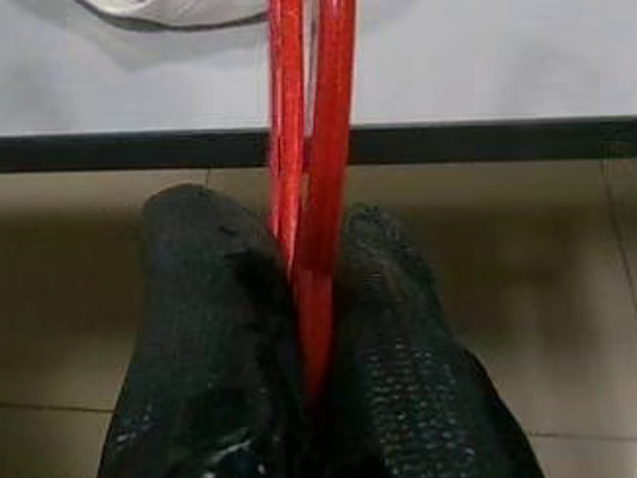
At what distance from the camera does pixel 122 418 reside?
2.40 inches

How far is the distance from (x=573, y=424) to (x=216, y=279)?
0.890 meters

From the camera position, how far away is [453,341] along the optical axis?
6.9cm

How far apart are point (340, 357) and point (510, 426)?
14mm

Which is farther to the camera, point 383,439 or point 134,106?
point 134,106

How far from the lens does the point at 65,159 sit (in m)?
0.228

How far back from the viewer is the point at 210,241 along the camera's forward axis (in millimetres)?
73

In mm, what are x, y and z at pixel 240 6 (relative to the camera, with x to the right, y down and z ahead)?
(-25, -73, 246)

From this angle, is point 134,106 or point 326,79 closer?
point 326,79

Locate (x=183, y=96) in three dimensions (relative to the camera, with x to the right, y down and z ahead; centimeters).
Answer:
(-4.0, -4.2, 23.0)

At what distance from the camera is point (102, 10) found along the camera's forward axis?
253 millimetres

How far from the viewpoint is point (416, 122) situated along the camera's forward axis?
0.217 meters

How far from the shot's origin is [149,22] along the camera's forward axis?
9.97 inches

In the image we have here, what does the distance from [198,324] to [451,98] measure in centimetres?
17.1

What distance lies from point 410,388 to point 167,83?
0.622ft

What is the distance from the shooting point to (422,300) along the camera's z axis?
0.231 feet

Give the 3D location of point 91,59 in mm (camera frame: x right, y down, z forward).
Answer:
(-73, -57, 246)

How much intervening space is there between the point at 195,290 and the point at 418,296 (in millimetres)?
19

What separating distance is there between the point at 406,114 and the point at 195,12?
0.254 feet

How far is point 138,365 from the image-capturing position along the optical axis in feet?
0.209
